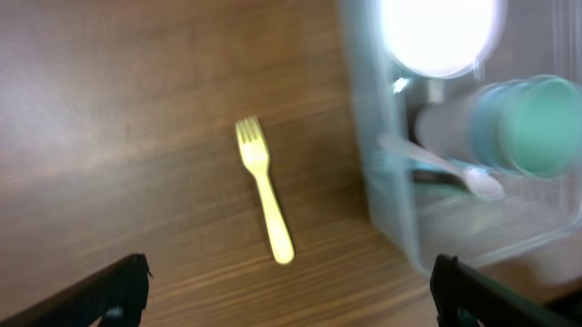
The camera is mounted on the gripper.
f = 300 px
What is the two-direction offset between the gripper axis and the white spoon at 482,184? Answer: right 23.4 cm, down 10.8 cm
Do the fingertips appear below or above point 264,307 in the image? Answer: above
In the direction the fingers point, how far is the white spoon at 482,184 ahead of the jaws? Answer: 24.1 cm
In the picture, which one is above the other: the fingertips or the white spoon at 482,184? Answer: the white spoon at 482,184
